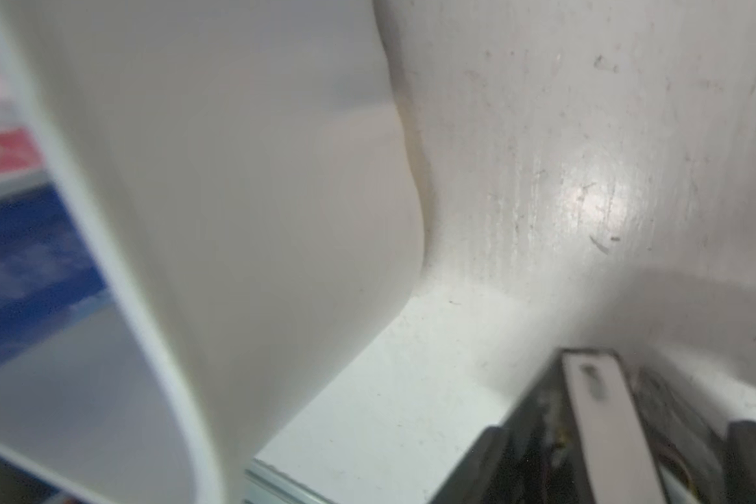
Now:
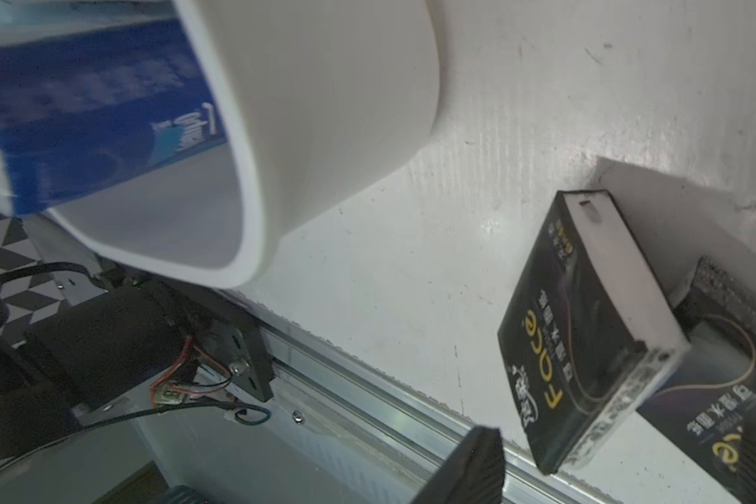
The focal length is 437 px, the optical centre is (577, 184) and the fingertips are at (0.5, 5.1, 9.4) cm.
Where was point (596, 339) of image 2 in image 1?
out of view
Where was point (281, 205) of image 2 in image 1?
[237, 443]
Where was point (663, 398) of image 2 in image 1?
out of view
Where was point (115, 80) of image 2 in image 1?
[24, 265]
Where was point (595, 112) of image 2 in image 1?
[597, 293]
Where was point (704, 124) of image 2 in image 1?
[717, 326]
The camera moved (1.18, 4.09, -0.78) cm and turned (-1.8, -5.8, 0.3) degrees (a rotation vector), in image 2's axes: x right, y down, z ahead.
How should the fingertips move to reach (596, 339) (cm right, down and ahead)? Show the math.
Match in image 1: out of view, so can't triangulate
Depth ≈ 9.9 cm
Right of the camera ≈ 0.4 cm
Down from the camera ≈ 3.3 cm
Offset = (right, down, depth) − fingertips = (0.4, 3.3, 9.9) − (0.5, 5.1, 9.4) = (-0.1, -1.8, 0.5) cm
Would closing now pinch that exact spot? maybe
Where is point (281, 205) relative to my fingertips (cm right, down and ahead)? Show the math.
Match in image 1: (237, 443)
Lens distortion: small
Without the rotation = (237, 443) rotated by (1.8, 5.8, -0.3) degrees = (309, 410)
Shift in y = 410 − 205 = 205 px
Pixels from centre = 410 − 184 = 226 px
Depth = (focal length × move down − pixels from centre × move ahead) ÷ shift = (437 × 4.09 − 226 × (-0.78)) ÷ 205 = (1787.33 − (-176.28)) ÷ 205 = 1963.61 ÷ 205 = 9.6 cm
Right of the camera = (x − centre x) × depth ÷ focal length = (281 − 577) × 9.6 ÷ 437 = -6.5 cm
Down from the camera = (y − centre y) × depth ÷ focal length = (205 − 184) × 9.6 ÷ 437 = 0.5 cm
Offset = (right, down, depth) − fingertips = (-6.5, 0.5, 9.6) − (0.5, 5.1, 9.4) = (-7.0, -4.6, 0.2) cm
Would closing now pinch that exact spot? no
